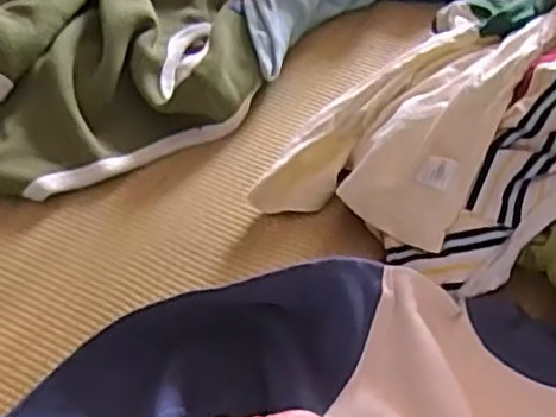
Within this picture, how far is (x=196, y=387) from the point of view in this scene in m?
0.488

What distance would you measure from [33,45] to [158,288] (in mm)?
245

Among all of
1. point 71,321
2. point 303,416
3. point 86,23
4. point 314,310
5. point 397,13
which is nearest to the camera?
point 303,416

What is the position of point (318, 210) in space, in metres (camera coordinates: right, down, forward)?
(0.033, 0.002, 0.600)

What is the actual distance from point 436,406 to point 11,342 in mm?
296

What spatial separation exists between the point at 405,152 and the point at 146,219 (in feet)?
0.687

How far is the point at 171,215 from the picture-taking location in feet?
1.997

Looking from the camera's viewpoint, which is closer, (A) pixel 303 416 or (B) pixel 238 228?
(A) pixel 303 416

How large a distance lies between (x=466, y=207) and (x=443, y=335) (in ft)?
0.315

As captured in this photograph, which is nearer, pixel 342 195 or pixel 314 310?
pixel 314 310

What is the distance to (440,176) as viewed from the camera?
21.80 inches

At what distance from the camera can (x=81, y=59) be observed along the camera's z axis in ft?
2.233

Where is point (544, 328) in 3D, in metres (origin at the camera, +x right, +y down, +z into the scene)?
(0.187, 0.084, 0.515)

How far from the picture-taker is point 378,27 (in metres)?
0.765

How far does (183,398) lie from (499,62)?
0.336m

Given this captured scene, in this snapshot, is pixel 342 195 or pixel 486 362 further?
pixel 342 195

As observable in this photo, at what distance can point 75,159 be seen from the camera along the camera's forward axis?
64.3 cm

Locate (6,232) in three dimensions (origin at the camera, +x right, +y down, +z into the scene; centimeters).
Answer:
(-20.7, 1.9, 59.8)

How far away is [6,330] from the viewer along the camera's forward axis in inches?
21.49

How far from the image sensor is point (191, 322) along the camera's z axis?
0.503m

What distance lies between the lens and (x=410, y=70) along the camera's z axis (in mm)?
614

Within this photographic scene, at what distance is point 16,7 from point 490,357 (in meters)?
0.493

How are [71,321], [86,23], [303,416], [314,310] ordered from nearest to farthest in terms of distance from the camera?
[303,416], [314,310], [71,321], [86,23]
